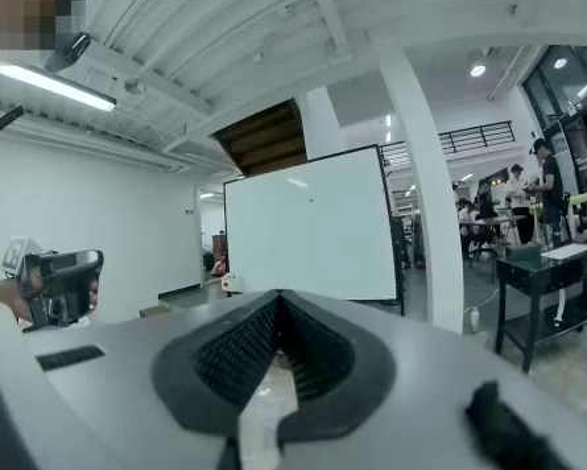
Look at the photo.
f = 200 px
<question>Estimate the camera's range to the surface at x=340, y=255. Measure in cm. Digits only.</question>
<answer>115.6</answer>
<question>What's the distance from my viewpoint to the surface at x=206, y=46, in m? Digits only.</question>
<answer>1.100</answer>
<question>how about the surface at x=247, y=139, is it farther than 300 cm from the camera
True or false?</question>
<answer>false</answer>
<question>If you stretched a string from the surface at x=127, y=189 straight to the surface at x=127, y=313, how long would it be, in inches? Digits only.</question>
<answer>70.7</answer>
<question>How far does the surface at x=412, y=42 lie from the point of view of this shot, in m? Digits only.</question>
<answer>1.013</answer>
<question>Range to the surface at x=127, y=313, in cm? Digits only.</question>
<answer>227.2</answer>
